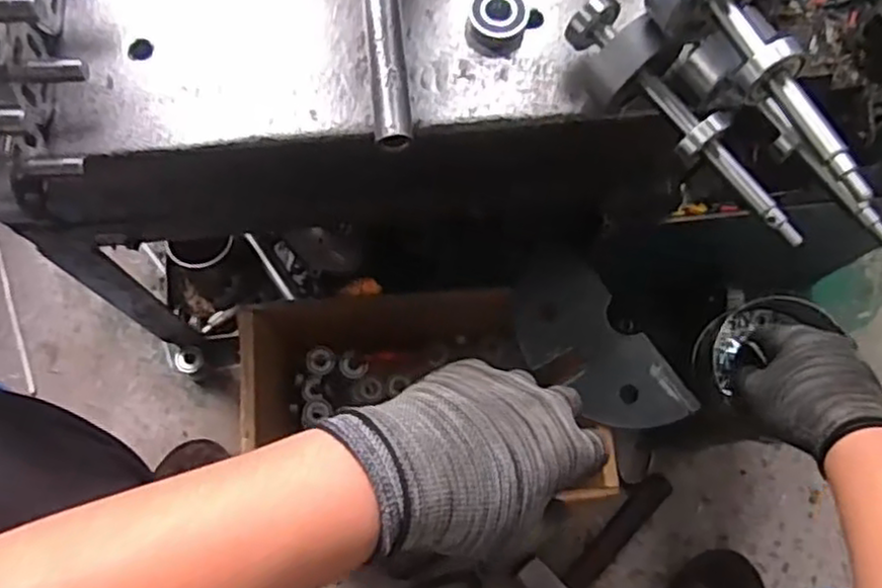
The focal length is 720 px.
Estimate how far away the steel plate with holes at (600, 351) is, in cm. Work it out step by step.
Edge pixels: (534, 264), (663, 426)
True span: about 17.8 cm
Span in pixels = sqrt((663 - 534)^2 + (426 - 264)^2) = 207 px
Depth = focal length * true span / span in pixels = 720 * 17.8 / 207 = 61.9 cm
